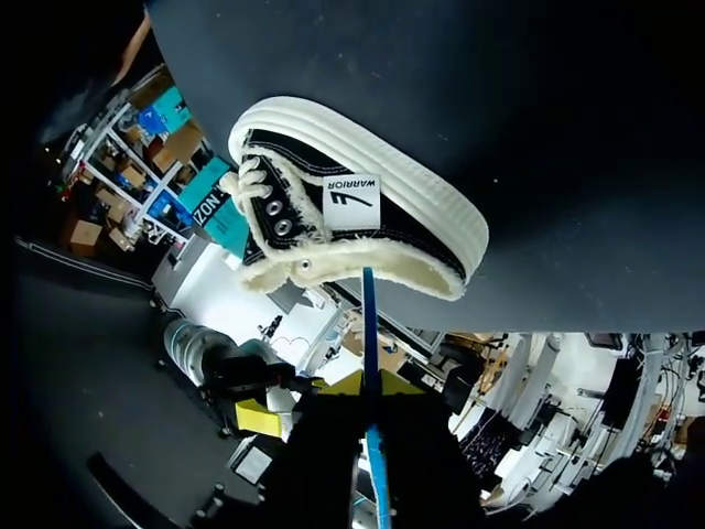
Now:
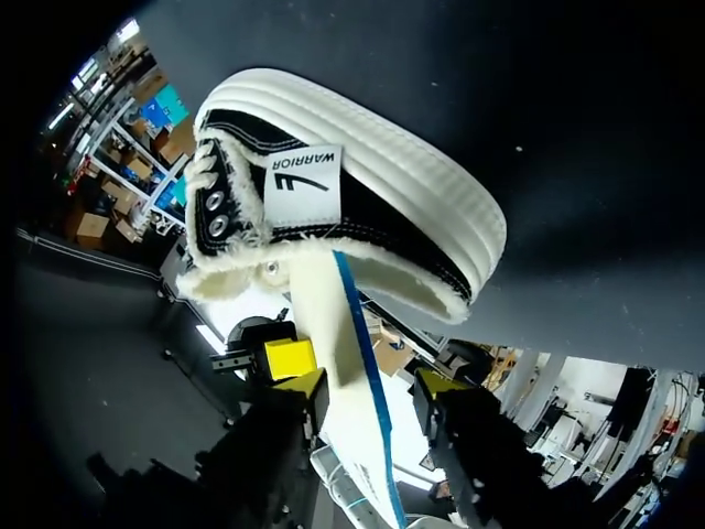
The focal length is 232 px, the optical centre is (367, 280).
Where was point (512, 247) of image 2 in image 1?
[494, 245]
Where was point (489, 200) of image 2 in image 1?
[479, 215]
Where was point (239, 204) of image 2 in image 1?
[300, 212]
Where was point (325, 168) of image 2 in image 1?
[369, 190]
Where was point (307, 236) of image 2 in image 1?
[360, 236]
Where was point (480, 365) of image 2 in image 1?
[472, 366]
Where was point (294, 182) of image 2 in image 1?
[347, 199]
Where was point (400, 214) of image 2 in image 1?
[420, 224]
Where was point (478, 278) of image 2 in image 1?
[470, 266]
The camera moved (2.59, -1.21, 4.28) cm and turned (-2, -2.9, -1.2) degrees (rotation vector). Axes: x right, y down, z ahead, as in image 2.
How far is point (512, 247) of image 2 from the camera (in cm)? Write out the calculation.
Match in image 1: (494, 245)
Lens distortion: too large to triangulate
Depth by eye ~ 10.2 cm
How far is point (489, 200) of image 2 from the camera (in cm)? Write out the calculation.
Match in image 1: (479, 215)
Lens distortion: too large to triangulate
Depth by eye ~ 8.6 cm
